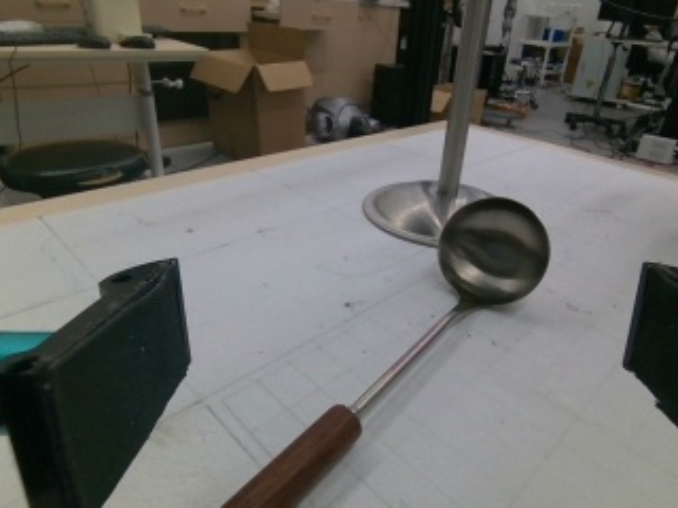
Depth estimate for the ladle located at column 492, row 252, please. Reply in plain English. The distance from the camera to the ladle located at column 492, row 252 is 11.3 inches.
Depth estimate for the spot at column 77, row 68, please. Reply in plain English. The distance from the camera to the spot at column 77, row 68 is 69.1 inches.
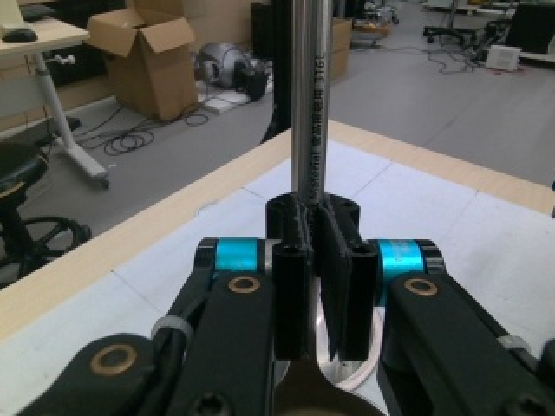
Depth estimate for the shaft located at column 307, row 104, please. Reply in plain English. The distance from the camera to the shaft located at column 307, row 104 is 3.7 inches.
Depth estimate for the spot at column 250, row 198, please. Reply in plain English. The distance from the camera to the spot at column 250, row 198 is 19.8 inches.
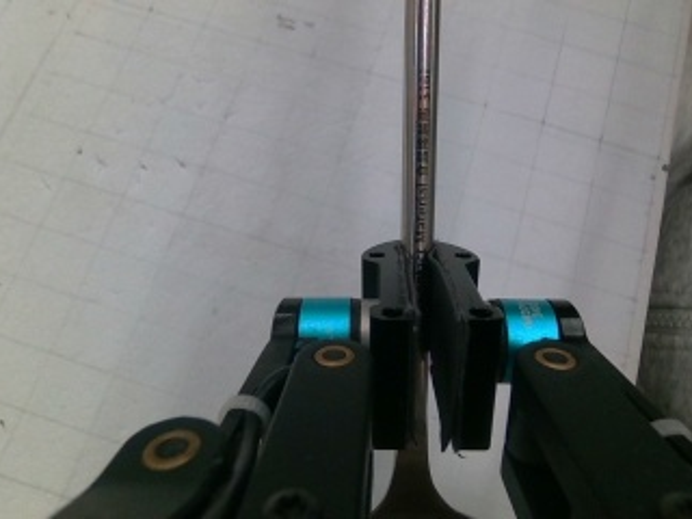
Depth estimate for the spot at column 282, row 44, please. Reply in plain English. The distance from the camera to the spot at column 282, row 44 is 7.5 inches.
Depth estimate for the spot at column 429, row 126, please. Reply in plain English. The distance from the camera to the spot at column 429, row 126 is 3.8 inches.
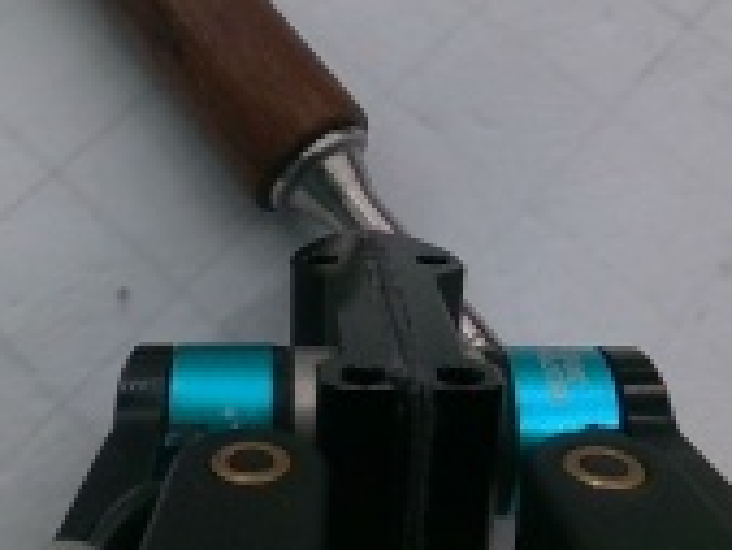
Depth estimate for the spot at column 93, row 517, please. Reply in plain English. The distance from the camera to the spot at column 93, row 517 is 2.7 inches.
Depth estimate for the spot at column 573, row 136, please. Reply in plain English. The distance from the camera to the spot at column 573, row 136 is 5.1 inches.
